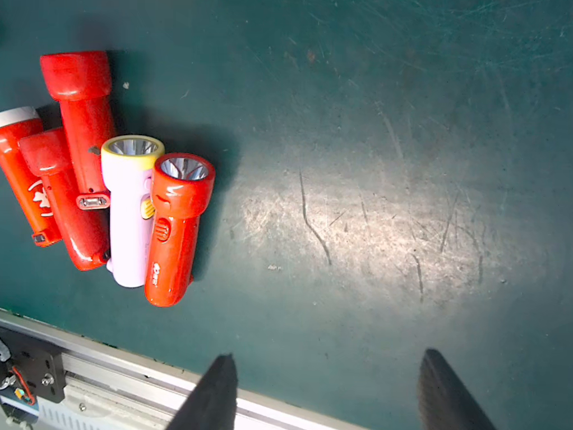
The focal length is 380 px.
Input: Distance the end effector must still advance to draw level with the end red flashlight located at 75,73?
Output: 22.4 centimeters
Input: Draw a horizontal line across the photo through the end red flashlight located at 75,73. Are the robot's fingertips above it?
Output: No
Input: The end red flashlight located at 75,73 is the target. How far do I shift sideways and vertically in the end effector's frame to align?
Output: Left by 18.7 centimeters, then up by 2.3 centimeters
